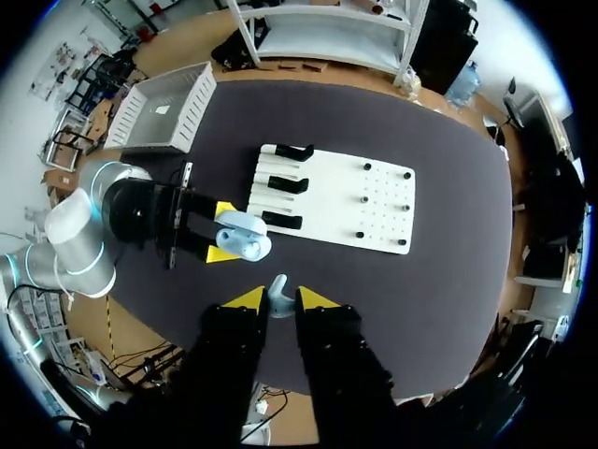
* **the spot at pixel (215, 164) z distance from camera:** 37.8 cm
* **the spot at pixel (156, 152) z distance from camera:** 41.0 cm
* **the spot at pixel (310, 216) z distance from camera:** 33.1 cm
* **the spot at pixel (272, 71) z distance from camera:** 125.0 cm
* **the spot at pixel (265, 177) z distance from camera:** 35.0 cm
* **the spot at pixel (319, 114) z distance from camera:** 35.9 cm
